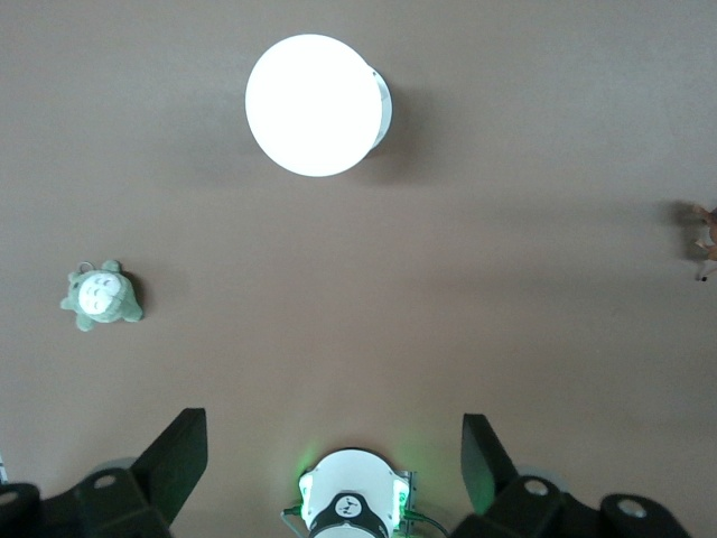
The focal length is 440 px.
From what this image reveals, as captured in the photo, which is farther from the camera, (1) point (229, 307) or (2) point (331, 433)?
(2) point (331, 433)

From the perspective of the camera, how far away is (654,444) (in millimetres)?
701

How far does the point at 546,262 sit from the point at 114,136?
0.637 meters

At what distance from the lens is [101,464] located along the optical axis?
77.8cm

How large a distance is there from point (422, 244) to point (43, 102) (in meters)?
0.565

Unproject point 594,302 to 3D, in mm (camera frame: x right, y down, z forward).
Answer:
(343, 42, 637)

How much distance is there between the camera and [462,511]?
2.499 feet

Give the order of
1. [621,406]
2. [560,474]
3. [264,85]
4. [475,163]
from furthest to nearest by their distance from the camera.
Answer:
[560,474], [621,406], [475,163], [264,85]

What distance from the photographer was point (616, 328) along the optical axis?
647 millimetres

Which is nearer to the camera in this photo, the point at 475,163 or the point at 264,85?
the point at 264,85

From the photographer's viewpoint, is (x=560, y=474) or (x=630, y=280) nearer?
(x=630, y=280)

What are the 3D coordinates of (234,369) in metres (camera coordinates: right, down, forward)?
(-0.207, 0.155, 0.704)

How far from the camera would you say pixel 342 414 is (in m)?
0.717

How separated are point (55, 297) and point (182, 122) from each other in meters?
0.355

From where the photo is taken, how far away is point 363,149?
1.250 feet

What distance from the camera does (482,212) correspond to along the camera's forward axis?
23.91 inches

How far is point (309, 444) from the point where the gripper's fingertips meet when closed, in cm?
62.3

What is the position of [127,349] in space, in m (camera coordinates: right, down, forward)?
(-0.384, 0.123, 0.705)

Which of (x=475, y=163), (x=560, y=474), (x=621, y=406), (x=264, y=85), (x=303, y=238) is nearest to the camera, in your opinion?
(x=264, y=85)

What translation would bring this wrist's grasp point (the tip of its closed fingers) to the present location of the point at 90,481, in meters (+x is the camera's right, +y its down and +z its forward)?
(-0.055, -0.012, -0.061)

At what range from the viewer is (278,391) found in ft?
2.333

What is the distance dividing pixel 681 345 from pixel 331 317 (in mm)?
532

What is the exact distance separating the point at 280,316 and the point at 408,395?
0.240 m

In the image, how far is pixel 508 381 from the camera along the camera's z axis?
2.241 ft

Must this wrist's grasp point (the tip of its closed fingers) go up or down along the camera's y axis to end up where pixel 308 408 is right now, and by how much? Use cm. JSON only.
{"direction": "down", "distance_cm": 16.1}

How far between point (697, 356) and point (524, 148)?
0.420 metres

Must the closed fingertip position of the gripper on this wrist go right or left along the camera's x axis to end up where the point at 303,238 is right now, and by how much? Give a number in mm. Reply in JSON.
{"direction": "left", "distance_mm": 75}
